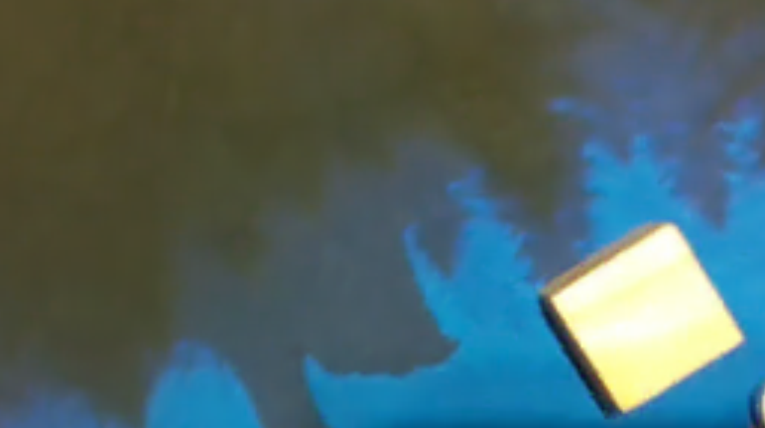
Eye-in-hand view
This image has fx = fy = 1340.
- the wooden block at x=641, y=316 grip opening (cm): 3.2
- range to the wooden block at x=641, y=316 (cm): 28.3
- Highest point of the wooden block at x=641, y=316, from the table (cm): 3.0
